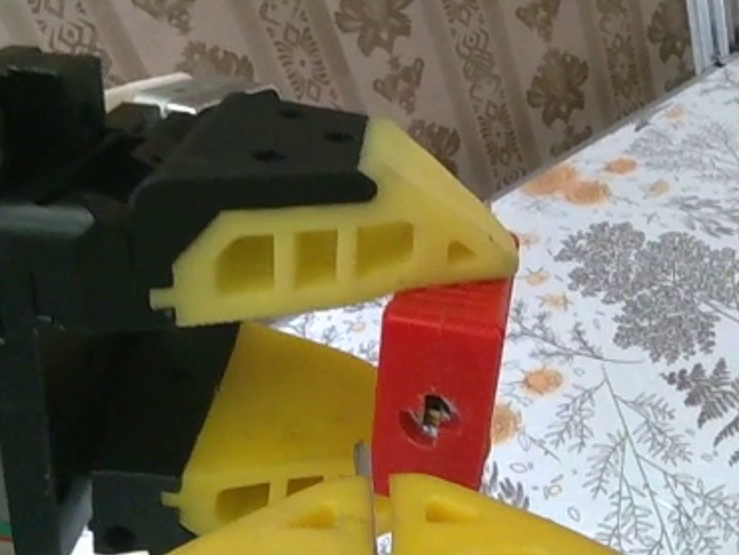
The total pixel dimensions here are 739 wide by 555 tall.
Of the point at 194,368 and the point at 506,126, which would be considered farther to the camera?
the point at 506,126

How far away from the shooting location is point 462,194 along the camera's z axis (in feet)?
0.48

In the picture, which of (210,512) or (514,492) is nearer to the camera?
(210,512)

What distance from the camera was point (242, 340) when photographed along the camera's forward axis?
18.2 cm

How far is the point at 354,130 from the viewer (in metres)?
0.14

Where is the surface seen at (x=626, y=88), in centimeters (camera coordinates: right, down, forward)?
(24.4, -17.9, 72.8)

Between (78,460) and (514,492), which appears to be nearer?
(78,460)

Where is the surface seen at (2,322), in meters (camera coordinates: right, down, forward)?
(-0.057, 0.007, 0.121)

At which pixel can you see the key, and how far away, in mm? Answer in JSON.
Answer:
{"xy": [364, 456], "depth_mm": 150}

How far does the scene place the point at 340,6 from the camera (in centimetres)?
57.8

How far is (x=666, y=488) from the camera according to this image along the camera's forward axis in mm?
369

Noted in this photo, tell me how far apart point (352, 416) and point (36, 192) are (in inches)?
2.95

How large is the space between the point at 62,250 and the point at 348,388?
73mm

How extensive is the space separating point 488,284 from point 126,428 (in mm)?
73

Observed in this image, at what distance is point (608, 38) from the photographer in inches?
27.35

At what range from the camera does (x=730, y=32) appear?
2.337 ft

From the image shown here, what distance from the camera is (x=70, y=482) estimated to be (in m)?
0.14

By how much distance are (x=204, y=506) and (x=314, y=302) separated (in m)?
0.04
